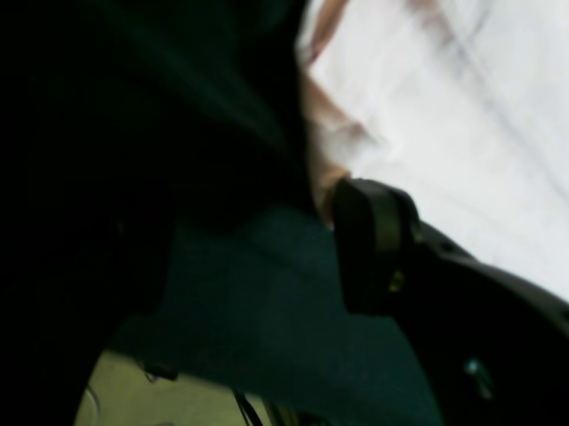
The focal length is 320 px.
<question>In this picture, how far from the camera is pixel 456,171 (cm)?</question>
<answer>15.1</answer>
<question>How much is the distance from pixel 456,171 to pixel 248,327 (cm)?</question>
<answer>11.5</answer>
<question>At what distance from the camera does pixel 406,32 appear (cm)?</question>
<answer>13.2</answer>
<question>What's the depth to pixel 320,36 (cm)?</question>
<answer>11.9</answer>
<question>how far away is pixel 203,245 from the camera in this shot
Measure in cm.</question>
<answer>12.8</answer>
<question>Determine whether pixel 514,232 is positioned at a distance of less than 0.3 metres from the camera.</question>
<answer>Yes</answer>
